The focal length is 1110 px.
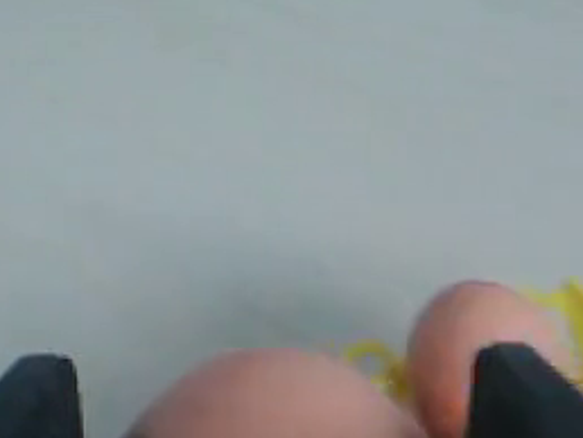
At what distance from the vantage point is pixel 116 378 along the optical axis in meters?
0.381

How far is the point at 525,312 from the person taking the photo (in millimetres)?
293

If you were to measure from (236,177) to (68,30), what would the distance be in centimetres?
14.9

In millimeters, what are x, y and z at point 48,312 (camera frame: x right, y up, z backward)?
(-88, -34, -406)

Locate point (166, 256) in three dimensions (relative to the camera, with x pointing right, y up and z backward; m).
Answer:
(-0.047, -0.014, -0.421)

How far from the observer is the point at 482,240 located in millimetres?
411

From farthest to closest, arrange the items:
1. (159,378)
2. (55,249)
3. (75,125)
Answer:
1. (75,125)
2. (55,249)
3. (159,378)

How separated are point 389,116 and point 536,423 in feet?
1.225

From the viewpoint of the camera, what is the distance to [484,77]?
0.479 metres

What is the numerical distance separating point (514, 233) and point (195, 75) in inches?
6.71

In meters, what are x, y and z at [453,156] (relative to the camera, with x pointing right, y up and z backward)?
(0.064, 0.025, -0.445)

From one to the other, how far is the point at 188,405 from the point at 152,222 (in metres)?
0.324

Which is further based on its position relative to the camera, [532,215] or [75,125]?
[75,125]

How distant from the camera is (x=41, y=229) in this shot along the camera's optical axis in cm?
43.9

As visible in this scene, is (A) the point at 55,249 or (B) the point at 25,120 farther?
(B) the point at 25,120

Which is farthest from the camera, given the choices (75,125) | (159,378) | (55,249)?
(75,125)

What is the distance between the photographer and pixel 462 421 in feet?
0.932

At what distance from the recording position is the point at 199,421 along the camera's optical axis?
0.112 metres

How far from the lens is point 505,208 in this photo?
16.58 inches

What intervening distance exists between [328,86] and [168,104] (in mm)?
72

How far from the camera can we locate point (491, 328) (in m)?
0.287

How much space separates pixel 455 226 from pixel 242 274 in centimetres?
8.1

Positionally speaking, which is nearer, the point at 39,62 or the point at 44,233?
the point at 44,233
